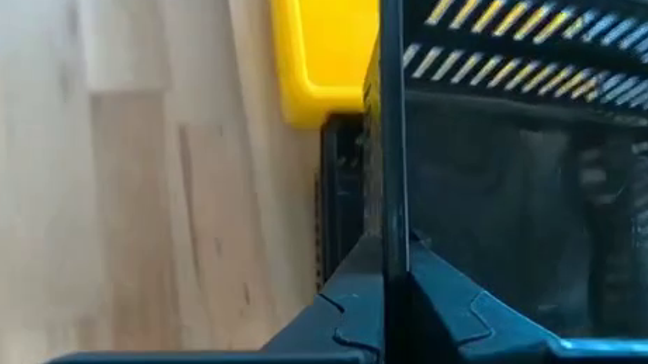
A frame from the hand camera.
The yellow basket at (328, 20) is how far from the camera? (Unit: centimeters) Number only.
30.0
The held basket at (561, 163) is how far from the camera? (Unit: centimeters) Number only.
19.4
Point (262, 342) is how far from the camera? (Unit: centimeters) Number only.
26.1
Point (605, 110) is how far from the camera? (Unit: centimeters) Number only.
20.3
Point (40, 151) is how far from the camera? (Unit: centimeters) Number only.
23.9
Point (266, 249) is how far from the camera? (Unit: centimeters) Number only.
27.1
